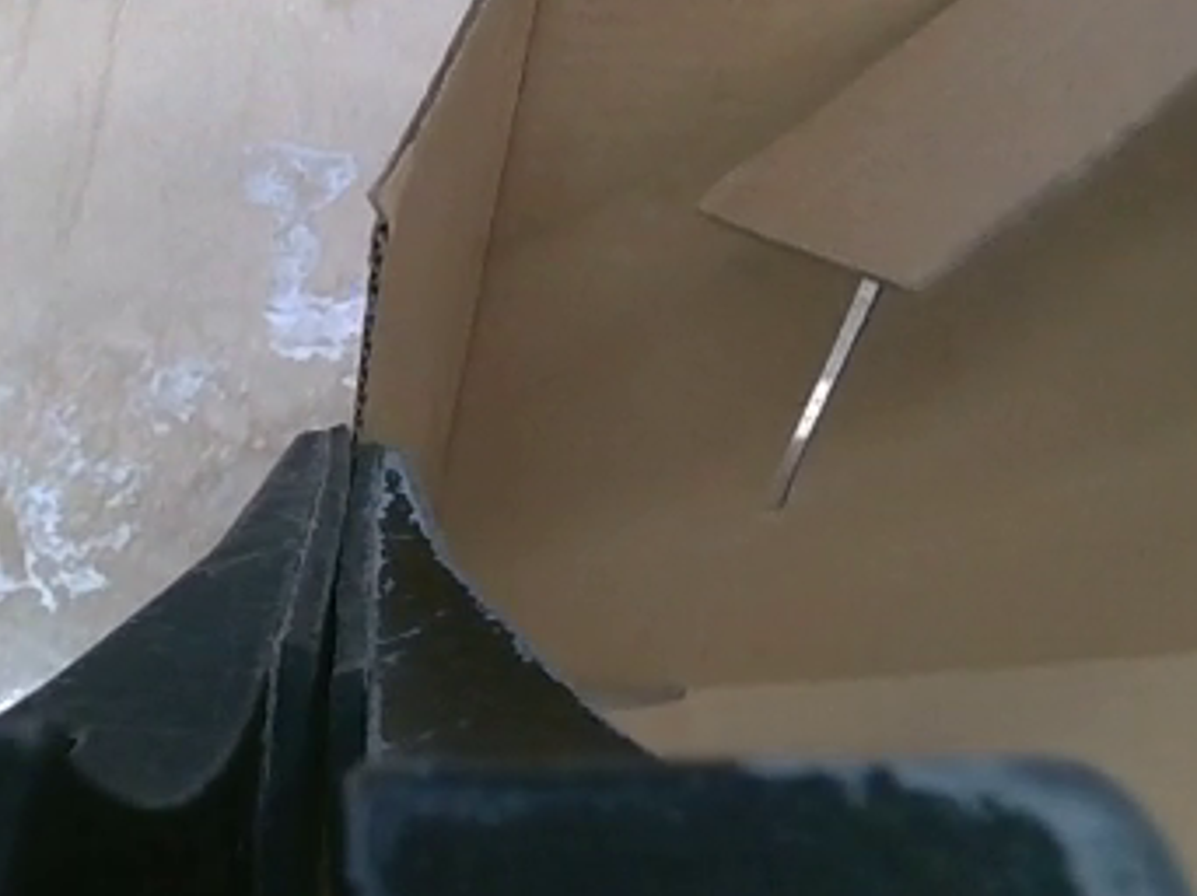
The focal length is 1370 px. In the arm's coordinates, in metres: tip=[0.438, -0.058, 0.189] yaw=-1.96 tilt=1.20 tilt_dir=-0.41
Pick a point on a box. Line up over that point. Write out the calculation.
Box: pixel (1156, 505)
Where the gripper would land: (334, 624)
Gap right in the picture ~ 0.155 m
Gap up in the picture ~ 0.016 m
Picture right, in the arm's axes = (cos(yaw), sin(yaw)) = (cos(-1.96), sin(-1.96)) = (-0.379, -0.925)
Picture up, in the arm's axes = (-sin(yaw), cos(yaw)) = (0.925, -0.379)
Move = gap right * picture right + gap up * picture up = 0.155 * (-0.379, -0.925) + 0.016 * (0.925, -0.379) = (-0.044, -0.149) m
Target = tip + move = (0.438, -0.058) + (-0.044, -0.149) = (0.394, -0.207) m
Distance to move = sqrt((-0.044)**2 + (-0.149)**2) = 0.155 m
Lined up before moving (within 0.02 m)? 0.155 >= 0.02, so no
